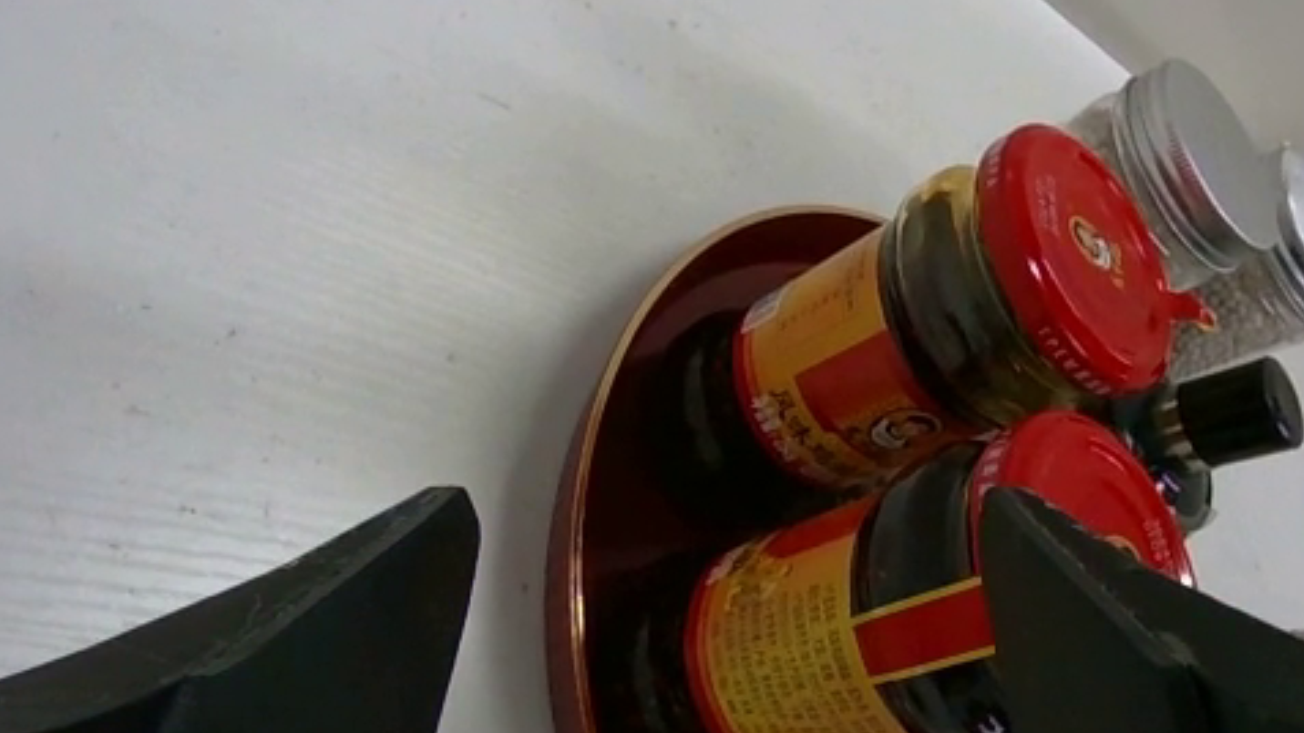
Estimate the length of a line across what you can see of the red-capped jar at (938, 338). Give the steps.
True size ≈ 13.4 cm
Edges: (690, 476), (1144, 224)
Size in pixels = √((1144 - 690)² + (476 - 224)²) = 519 px
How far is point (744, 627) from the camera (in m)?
0.23
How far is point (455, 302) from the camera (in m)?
0.29
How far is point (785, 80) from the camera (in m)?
0.43
